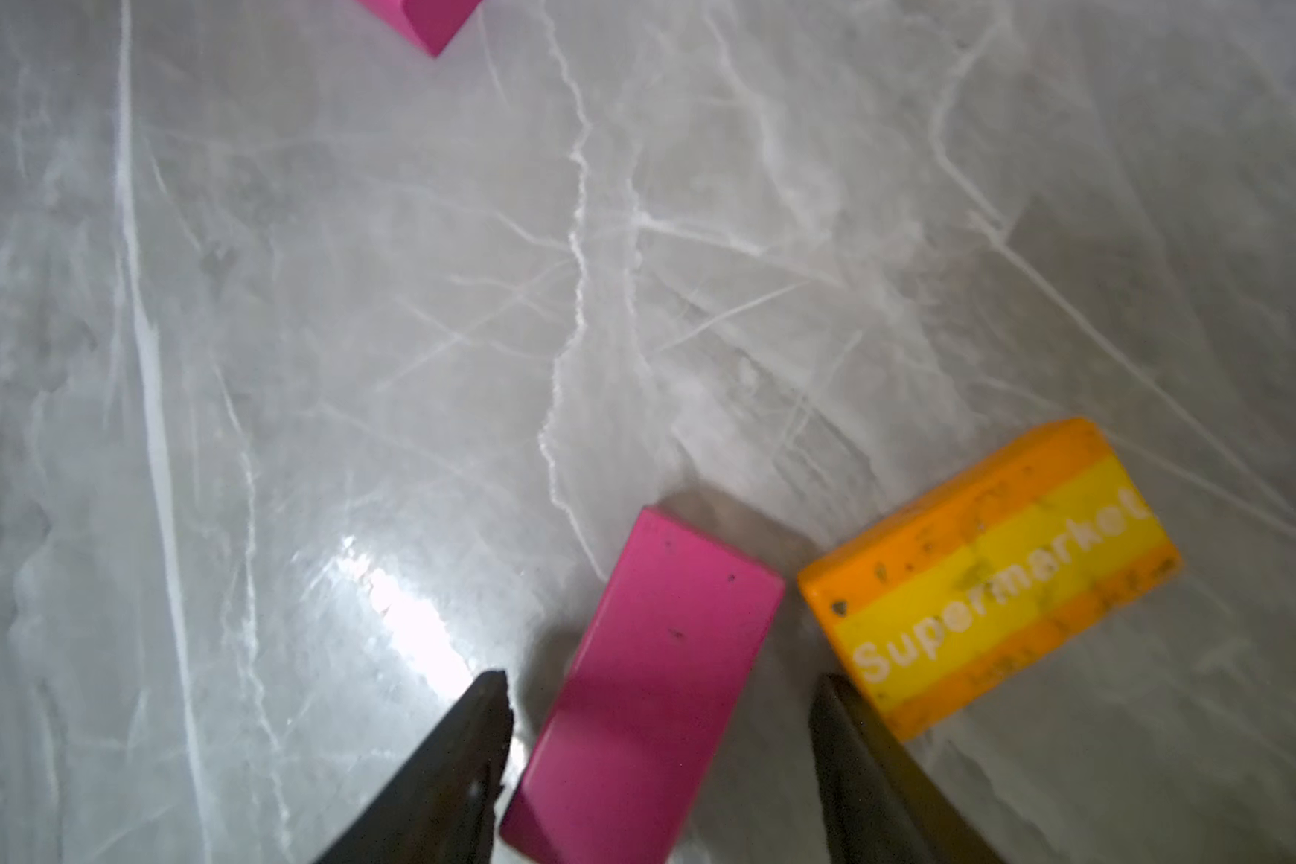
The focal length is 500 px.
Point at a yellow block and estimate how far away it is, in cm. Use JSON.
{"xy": [1035, 542], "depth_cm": 8.8}
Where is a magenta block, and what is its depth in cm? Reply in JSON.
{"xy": [613, 775], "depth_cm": 8.7}
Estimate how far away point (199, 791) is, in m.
0.107
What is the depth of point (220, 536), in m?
0.112
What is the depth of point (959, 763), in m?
0.098
